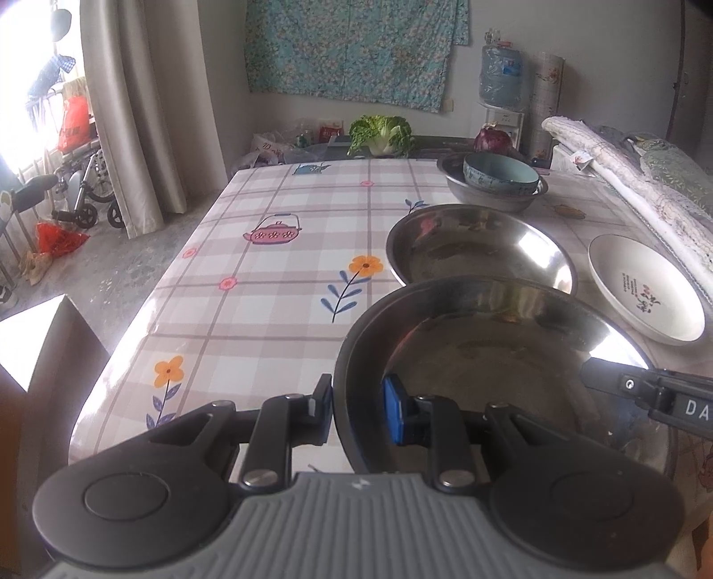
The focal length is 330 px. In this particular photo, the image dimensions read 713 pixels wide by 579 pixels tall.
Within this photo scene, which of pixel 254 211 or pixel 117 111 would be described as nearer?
pixel 254 211

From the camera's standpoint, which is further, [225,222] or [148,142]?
[148,142]

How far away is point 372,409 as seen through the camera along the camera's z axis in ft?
0.458

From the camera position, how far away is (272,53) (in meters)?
1.546

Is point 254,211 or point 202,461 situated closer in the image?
point 202,461

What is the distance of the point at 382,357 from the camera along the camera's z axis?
15.9 cm

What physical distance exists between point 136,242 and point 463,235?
156.1cm

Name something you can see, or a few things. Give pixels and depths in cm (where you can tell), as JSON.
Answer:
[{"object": "steel basin", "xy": [494, 196], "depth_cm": 38.3}, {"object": "white plate", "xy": [646, 290]}, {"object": "blue bowl", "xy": [501, 172]}, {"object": "checked tablecloth", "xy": [267, 250], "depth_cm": 37.7}]

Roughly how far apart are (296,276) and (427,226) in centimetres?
15.1

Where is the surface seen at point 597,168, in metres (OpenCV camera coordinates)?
(0.578, -0.330, 0.604)

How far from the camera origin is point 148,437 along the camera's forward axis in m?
0.068

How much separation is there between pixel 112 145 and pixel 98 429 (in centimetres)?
144.8

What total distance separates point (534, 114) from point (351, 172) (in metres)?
1.852

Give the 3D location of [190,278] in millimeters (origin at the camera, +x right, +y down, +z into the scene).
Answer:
(-194, -29, 347)

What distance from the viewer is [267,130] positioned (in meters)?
1.926

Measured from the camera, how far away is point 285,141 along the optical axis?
1.816 meters

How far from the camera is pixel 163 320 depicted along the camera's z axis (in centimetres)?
29.9

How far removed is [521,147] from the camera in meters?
1.817
